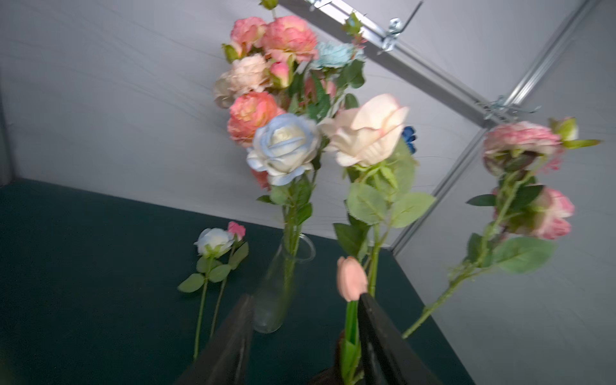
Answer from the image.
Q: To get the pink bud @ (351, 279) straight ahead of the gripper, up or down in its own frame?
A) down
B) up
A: A
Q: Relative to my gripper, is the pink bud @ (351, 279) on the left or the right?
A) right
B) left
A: A
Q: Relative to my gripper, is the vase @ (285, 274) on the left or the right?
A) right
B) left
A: B
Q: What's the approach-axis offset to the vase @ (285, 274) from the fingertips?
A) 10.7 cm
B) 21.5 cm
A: B
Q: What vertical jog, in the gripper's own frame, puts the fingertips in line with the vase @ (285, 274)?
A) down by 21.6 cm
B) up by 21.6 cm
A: A
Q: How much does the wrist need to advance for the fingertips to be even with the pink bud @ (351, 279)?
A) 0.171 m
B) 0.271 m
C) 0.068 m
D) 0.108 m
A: D
